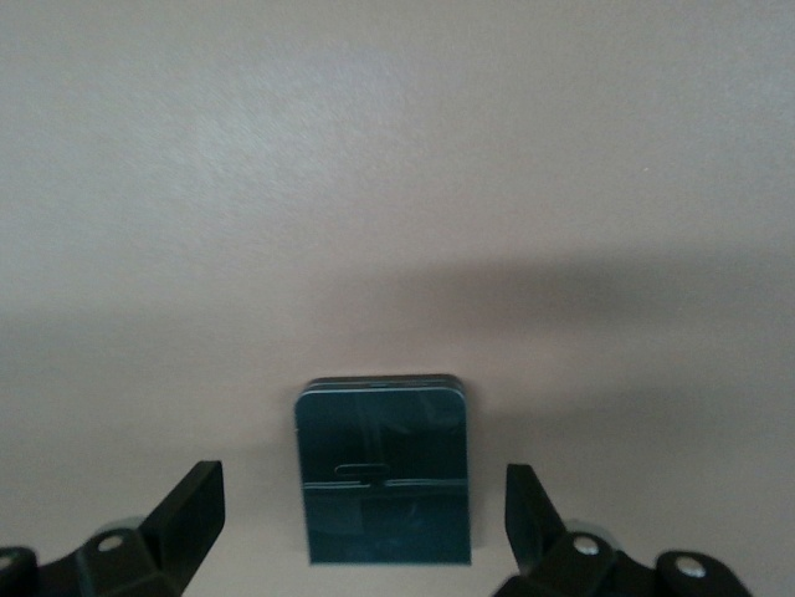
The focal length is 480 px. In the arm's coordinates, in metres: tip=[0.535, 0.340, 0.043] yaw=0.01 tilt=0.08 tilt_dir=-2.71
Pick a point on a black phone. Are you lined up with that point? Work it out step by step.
Black phone: at (381, 473)
Spot straight below the gripper: (379, 434)
Error right in the picture ≈ 0.001 m
Error up in the picture ≈ -0.018 m
Picture right, in the arm's axes = (cos(yaw), sin(yaw)) = (cos(0.01), sin(0.01)) = (1.000, 0.010)
Picture up, in the arm's axes = (-sin(yaw), cos(yaw)) = (-0.010, 1.000)
Move = error right × picture right + error up × picture up = 0.001 × (1.000, 0.010) + (-0.018) × (-0.010, 1.000) = (0.001, -0.018) m
New position = tip + move = (0.535, 0.340) + (0.001, -0.018) = (0.536, 0.322) m
Length of the move = √(0.001² + (-0.018)²) = 0.018 m
Lined up (within 0.02 m)? 0.018 < 0.02, so yes
